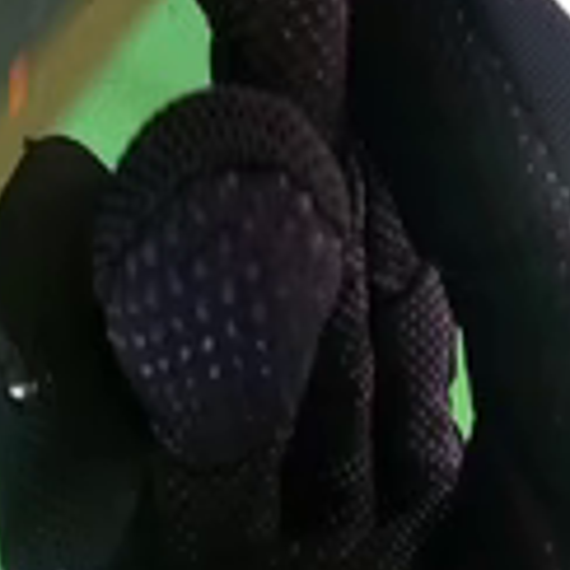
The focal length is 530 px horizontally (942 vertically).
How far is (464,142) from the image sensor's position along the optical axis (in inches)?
2.57

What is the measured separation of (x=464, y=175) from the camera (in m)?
0.065

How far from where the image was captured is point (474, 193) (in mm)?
65

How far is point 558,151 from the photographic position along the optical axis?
6.2 centimetres

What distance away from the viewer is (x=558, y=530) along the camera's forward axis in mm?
60

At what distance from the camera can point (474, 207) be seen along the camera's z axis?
2.56 inches

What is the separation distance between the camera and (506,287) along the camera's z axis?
2.49 inches

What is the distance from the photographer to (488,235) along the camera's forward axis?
0.064 metres
